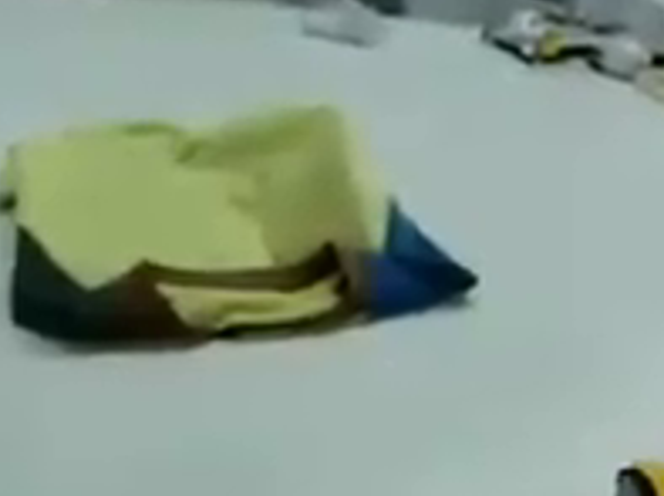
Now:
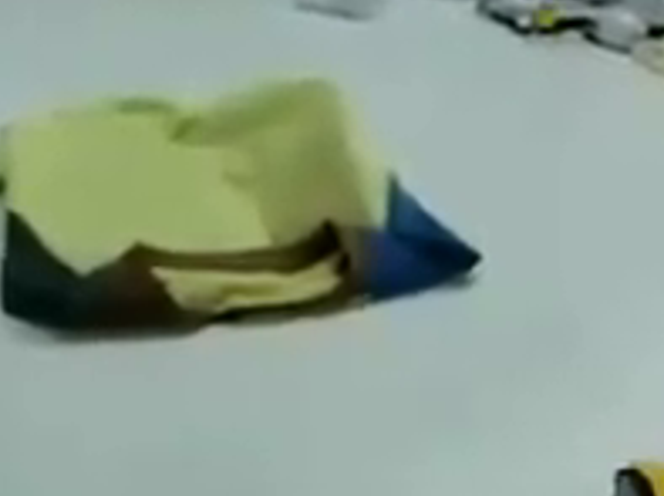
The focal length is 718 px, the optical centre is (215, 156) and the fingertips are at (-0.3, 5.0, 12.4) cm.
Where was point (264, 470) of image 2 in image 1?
[263, 479]
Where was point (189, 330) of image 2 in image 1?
[193, 344]
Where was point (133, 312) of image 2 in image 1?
[138, 326]
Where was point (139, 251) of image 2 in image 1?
[145, 268]
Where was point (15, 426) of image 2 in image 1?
[21, 433]
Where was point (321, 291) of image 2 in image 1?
[321, 310]
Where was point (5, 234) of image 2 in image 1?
[14, 249]
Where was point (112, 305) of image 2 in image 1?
[119, 319]
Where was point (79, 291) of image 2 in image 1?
[86, 305]
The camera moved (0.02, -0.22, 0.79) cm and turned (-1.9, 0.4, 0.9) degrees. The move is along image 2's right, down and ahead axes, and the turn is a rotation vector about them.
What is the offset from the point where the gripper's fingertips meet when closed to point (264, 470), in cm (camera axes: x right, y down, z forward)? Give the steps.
Match in image 1: (263, 479)
Lens distortion: too large to triangulate
Depth by eye ≈ 25.9 cm
Right of the camera ≈ 1.9 cm
Down from the camera ≈ 12.2 cm
Offset = (right, down, depth) - fingertips = (1.9, 12.2, 25.9) - (-0.3, 5.0, 12.4) = (2.2, 7.2, 13.5) cm
Would the fingertips close on that exact spot? no
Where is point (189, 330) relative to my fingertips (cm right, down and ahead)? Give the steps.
Match in image 1: (193, 344)
Lens distortion: too large to triangulate
Depth by eye ≈ 33.6 cm
Right of the camera ≈ -1.2 cm
Down from the camera ≈ 8.3 cm
Offset = (right, down, depth) - fingertips = (-1.2, 8.3, 33.6) - (-0.3, 5.0, 12.4) = (-0.9, 3.3, 21.2) cm
Would the fingertips close on that exact spot? no
